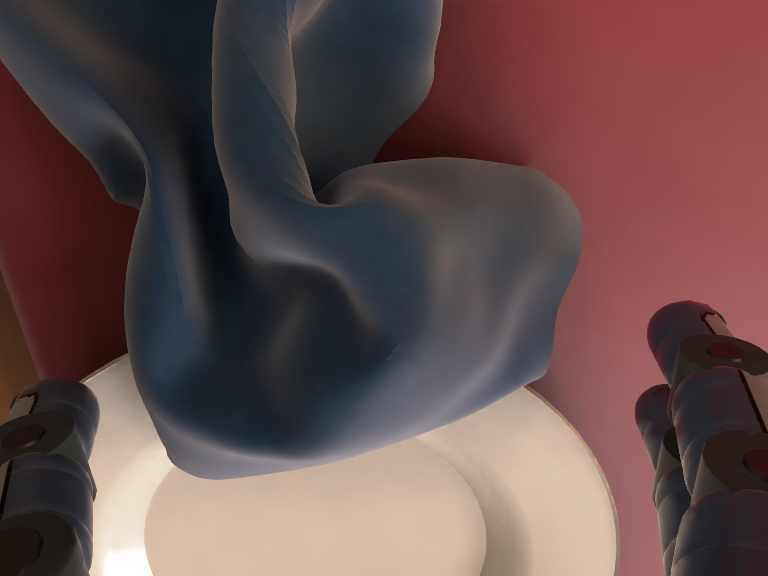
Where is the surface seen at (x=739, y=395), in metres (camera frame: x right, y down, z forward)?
(0.051, 0.015, 0.080)

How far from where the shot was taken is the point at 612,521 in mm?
157

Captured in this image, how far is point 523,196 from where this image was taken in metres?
0.109

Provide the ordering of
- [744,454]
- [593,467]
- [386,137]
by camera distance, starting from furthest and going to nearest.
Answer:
[593,467], [386,137], [744,454]

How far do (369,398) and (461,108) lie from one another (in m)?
0.072

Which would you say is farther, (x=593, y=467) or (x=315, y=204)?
(x=593, y=467)

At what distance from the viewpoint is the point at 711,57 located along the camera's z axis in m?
0.125

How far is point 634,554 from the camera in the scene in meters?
0.188

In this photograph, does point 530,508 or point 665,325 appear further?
point 530,508

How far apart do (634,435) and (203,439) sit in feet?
0.417

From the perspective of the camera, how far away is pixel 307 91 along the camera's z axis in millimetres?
108

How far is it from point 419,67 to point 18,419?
0.331ft

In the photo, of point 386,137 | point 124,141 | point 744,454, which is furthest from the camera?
point 386,137

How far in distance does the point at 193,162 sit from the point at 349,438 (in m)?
0.063

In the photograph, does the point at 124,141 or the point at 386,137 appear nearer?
the point at 124,141

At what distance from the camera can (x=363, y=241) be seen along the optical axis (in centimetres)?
7.8

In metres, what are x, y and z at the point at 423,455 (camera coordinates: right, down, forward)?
(0.011, 0.049, 0.162)

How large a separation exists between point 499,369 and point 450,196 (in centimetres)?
4.2

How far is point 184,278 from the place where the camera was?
100mm

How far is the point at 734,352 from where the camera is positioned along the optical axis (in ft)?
0.298

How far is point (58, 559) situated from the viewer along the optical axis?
0.070m

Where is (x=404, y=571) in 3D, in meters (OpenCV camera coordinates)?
(0.007, 0.092, 0.181)

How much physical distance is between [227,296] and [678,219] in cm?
11.1
